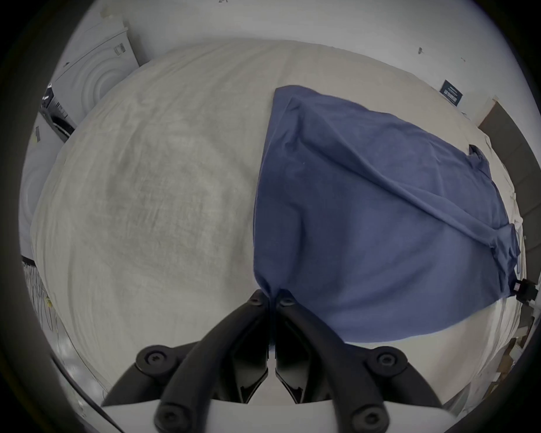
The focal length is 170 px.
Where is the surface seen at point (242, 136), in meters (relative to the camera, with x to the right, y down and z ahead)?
(-0.031, -0.089, 0.169)

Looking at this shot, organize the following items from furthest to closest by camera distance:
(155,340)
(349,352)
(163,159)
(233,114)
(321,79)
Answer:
(321,79) → (233,114) → (163,159) → (155,340) → (349,352)

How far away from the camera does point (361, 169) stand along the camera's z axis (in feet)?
0.478

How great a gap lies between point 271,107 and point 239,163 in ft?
0.330

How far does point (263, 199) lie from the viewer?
0.140 metres

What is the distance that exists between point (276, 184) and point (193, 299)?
12.0 cm

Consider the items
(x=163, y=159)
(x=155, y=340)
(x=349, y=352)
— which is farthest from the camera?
(x=163, y=159)

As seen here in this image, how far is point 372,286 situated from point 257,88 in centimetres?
29.7

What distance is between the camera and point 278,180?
0.144 m

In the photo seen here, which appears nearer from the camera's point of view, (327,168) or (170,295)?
(170,295)

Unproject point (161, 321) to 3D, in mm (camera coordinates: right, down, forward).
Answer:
(-96, 93, 106)

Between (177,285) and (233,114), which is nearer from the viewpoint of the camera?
(177,285)

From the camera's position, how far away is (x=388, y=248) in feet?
0.413

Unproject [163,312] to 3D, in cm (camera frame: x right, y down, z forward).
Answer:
(-9.4, 8.4, 10.9)

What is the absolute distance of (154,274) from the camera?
121 mm

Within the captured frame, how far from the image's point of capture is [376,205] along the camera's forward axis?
0.138m

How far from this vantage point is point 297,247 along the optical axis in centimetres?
12.7

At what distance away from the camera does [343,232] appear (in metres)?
0.131

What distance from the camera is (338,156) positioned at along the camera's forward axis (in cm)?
15.0

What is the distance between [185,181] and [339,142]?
0.161 m

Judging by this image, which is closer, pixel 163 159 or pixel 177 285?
pixel 177 285

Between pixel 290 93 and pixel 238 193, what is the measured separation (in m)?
0.165

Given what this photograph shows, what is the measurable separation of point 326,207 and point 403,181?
0.347 ft
